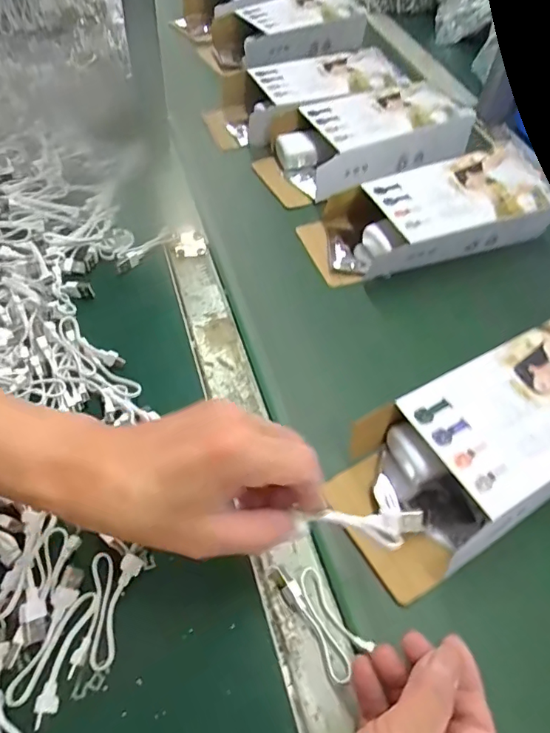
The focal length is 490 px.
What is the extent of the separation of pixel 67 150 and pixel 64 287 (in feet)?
0.605

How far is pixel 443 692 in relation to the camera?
0.240 metres

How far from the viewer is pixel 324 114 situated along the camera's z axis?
56.7 centimetres

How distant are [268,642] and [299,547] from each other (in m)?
0.062

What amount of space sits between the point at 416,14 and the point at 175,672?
3.417ft

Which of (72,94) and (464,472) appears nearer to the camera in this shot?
(464,472)

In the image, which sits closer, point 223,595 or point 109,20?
point 223,595

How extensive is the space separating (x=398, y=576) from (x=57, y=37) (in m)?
0.626

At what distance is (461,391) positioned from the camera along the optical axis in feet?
1.171

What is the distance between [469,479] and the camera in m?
0.319

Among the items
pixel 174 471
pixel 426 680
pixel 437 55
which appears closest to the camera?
pixel 174 471

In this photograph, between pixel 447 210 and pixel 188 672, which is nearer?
pixel 188 672

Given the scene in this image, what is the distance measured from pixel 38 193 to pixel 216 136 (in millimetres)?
222

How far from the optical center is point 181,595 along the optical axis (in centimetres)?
31.0

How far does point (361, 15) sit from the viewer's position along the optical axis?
768 millimetres

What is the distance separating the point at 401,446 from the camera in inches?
14.19

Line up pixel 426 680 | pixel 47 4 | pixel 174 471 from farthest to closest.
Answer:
pixel 47 4, pixel 426 680, pixel 174 471

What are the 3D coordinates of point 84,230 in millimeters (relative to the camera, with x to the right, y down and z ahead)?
(-182, -129, 471)

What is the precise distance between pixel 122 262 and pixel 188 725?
361 mm

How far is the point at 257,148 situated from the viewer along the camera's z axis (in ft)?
1.984

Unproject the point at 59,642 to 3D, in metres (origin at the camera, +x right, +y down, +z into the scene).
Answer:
(-0.124, 0.159, 0.285)

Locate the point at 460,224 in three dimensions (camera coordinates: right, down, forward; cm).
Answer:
(17.8, -13.6, 47.4)

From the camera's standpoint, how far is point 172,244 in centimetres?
48.8
